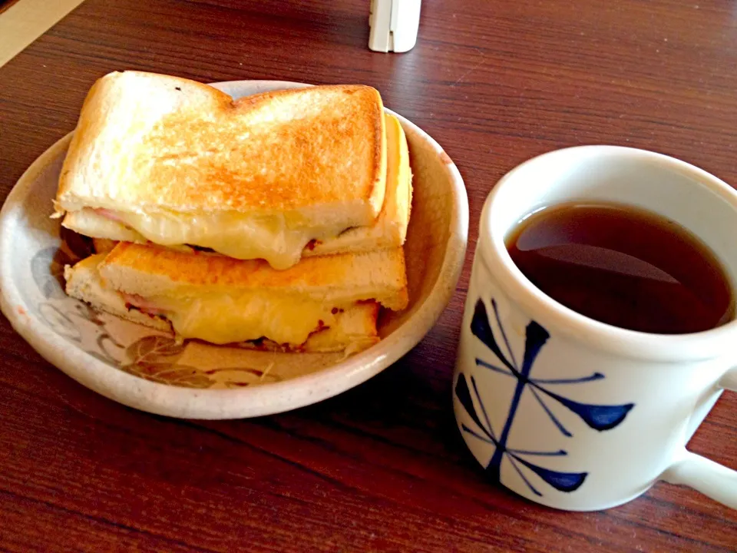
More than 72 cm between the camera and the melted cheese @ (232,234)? No
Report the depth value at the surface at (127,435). Approx. 28.5 cm
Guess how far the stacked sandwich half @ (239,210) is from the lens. Approx. 30.7 cm
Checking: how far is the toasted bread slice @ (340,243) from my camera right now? Approx. 31.7 cm
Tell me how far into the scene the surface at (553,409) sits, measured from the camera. Approx. 24.1 cm
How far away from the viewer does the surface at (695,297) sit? Approx. 25.9 cm
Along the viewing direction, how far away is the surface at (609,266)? Approx. 26.7 cm
